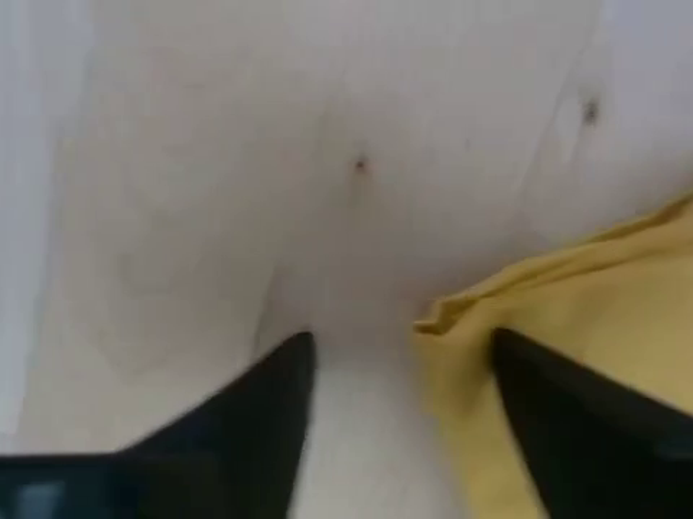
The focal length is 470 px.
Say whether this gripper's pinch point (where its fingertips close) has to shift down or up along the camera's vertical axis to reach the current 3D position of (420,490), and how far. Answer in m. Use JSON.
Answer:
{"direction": "down", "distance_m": 0.041}

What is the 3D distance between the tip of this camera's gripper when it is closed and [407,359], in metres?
0.004

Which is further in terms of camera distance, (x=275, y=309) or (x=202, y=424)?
(x=275, y=309)

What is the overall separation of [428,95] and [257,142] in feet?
0.121

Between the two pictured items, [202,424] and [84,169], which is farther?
[84,169]

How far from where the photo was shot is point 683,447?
0.178 ft

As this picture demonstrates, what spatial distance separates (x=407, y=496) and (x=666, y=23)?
128 millimetres

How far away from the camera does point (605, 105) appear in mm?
102

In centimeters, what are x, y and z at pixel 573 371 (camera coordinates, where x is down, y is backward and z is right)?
(2.0, -8.0, 4.0)

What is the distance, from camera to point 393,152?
100mm

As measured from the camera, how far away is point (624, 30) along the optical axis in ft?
0.321

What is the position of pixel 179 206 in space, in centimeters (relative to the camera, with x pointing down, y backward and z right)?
(-1.1, -10.0, -3.5)

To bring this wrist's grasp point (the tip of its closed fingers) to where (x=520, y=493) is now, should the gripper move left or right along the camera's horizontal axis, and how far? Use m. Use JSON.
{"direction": "right", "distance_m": 0.031}

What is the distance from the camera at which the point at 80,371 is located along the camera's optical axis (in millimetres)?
109

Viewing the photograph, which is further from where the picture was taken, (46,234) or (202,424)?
(46,234)

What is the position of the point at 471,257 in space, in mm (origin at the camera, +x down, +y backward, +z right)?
(0, -104, 28)

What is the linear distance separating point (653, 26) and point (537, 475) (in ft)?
0.314

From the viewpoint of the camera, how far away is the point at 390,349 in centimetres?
10.8

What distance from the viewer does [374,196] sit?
0.334 ft

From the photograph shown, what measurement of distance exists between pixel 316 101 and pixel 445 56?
28mm

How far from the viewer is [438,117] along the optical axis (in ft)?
0.326

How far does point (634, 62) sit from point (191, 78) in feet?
0.308

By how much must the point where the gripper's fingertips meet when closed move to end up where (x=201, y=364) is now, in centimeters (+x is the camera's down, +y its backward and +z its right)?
(0.4, -0.2, -4.7)

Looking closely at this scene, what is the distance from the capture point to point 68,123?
9.4 cm

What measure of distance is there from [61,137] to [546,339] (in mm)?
112
